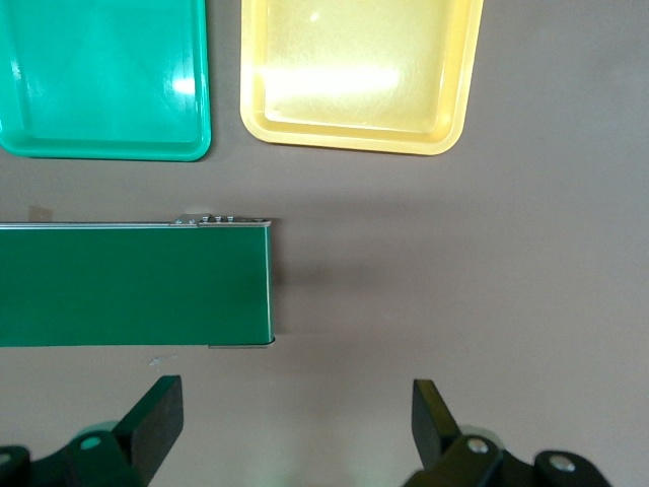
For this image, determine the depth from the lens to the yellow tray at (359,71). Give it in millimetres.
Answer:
I'd say 471mm.
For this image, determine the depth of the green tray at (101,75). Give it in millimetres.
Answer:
I'd say 463mm.
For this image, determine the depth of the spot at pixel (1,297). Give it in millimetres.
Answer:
I'd say 461mm.
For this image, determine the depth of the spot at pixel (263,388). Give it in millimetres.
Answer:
I'd say 588mm.
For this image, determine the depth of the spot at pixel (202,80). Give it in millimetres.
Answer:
I'd say 453mm.
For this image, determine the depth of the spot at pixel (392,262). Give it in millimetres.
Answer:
I'd say 541mm.
